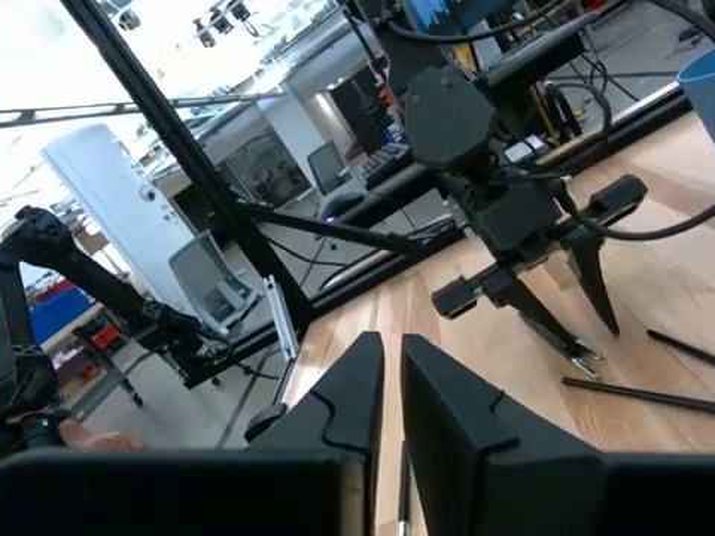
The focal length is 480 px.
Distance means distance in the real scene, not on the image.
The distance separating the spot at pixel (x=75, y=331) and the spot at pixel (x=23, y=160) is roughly 1.74 m.
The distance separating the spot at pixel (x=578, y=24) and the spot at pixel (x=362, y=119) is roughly 3.94 m.
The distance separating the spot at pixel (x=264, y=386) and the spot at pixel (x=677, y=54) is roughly 4.20 m.
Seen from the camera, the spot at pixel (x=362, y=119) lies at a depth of 4.87 m.
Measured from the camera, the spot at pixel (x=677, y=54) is 4.03 m away.
